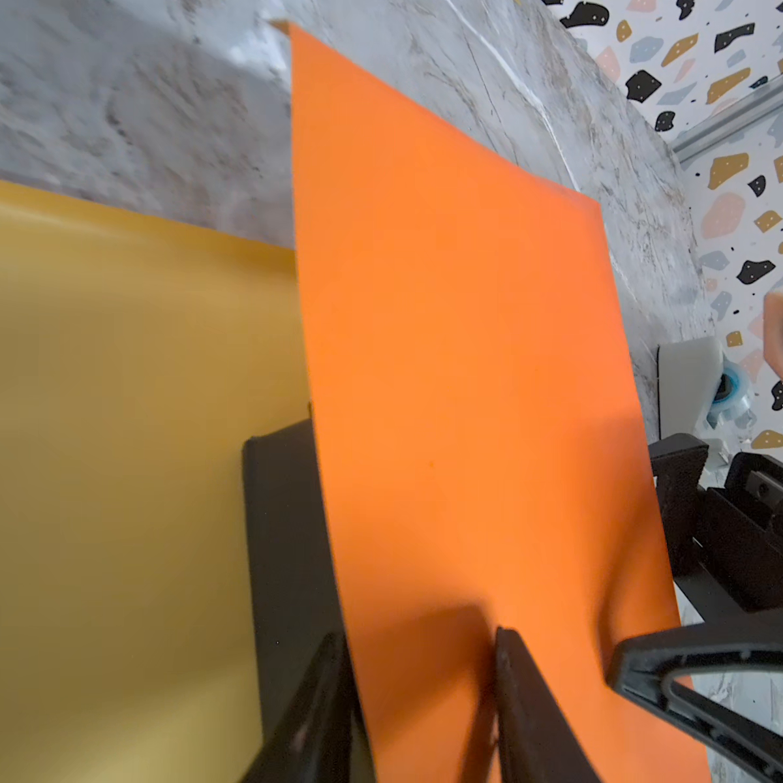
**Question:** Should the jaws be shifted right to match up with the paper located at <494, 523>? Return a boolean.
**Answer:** true

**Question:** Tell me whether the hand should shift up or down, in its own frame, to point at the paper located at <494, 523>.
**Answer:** up

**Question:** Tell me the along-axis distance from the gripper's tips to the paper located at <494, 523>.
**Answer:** 15 mm

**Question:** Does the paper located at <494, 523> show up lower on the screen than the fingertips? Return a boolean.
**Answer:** false

